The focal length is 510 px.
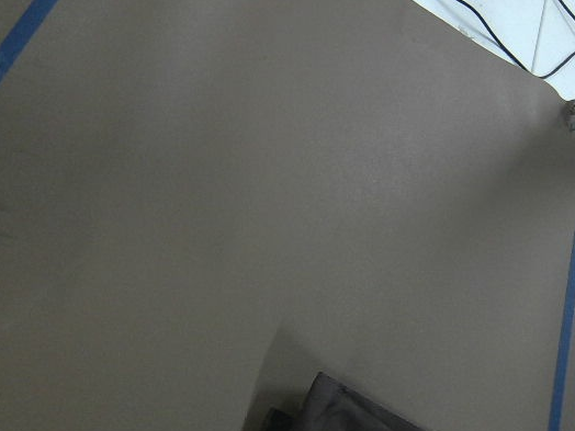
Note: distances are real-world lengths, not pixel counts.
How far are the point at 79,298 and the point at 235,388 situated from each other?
3.59 inches

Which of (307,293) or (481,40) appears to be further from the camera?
(481,40)

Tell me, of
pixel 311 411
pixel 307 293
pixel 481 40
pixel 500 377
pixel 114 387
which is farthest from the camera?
pixel 481 40

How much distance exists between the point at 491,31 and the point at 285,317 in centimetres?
45.5

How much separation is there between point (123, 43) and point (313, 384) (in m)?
0.223

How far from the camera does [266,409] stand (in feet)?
0.892

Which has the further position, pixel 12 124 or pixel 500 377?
pixel 500 377

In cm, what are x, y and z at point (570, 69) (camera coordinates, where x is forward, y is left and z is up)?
(60.9, -34.3, 17.8)

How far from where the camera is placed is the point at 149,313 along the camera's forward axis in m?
0.265

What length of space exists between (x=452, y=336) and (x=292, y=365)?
113 millimetres

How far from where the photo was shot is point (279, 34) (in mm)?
340

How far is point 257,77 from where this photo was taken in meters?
0.326

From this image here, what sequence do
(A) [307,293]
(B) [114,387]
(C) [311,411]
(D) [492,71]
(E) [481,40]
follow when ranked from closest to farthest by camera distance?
(B) [114,387] < (C) [311,411] < (A) [307,293] < (D) [492,71] < (E) [481,40]

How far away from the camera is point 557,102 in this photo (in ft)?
1.369

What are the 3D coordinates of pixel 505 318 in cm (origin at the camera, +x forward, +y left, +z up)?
(34.4, -15.0, -7.1)

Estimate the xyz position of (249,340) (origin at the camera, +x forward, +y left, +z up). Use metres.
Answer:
(0.279, 0.021, -0.069)

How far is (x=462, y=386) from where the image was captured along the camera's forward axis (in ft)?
1.043

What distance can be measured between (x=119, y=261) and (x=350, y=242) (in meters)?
0.136

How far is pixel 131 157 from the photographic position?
0.931 feet

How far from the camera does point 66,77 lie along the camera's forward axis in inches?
11.15

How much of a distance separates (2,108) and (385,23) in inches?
10.15

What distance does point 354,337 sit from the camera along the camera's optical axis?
30.1cm
